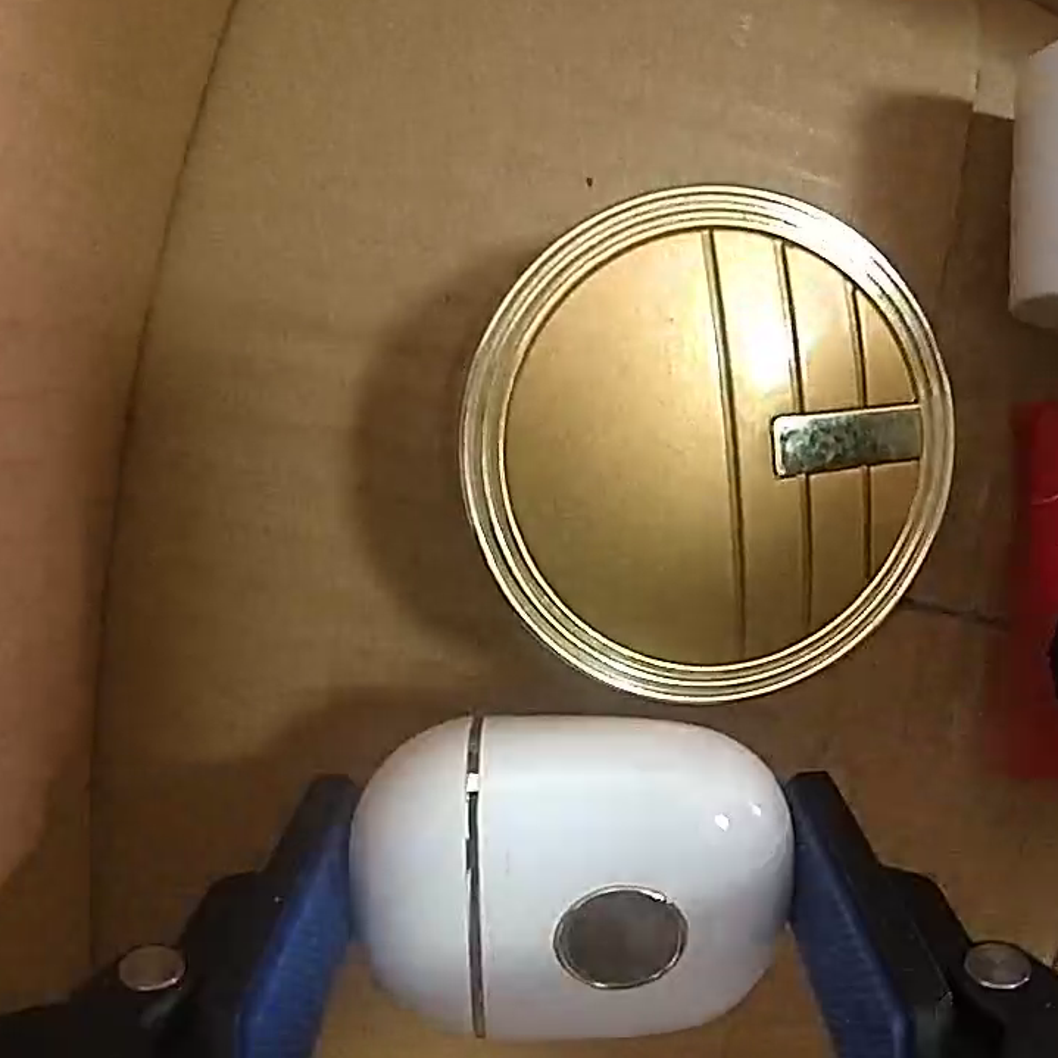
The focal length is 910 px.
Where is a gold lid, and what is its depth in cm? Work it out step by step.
Pixel: (704, 400)
Endpoints: (614, 208), (801, 677)
Apparent size = sqrt((801 - 614)^2 + (677 - 208)^2) = 505 px
Real size: about 6.1 cm
Depth = focal length * real size / apparent size = 910 * 6.1 / 505 = 11.0 cm
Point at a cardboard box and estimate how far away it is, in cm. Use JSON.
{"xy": [74, 15], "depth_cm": 6.9}
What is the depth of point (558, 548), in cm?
10.4
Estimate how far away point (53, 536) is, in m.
0.10
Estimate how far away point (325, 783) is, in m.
0.11
